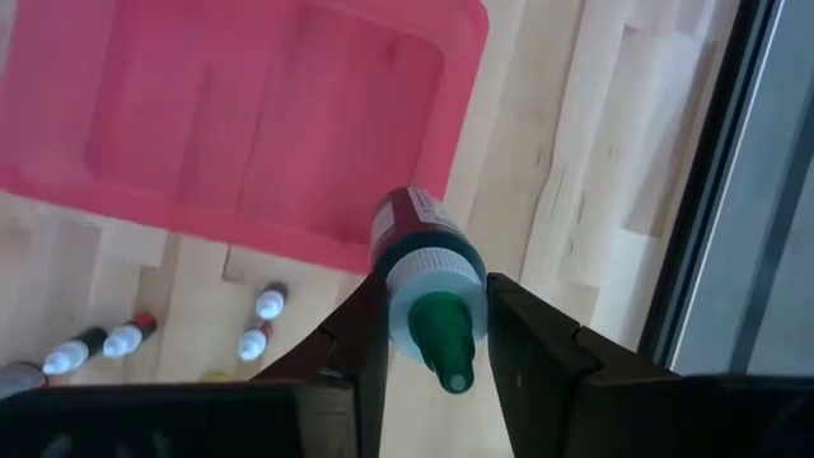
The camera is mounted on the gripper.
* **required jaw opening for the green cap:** 0.5 in
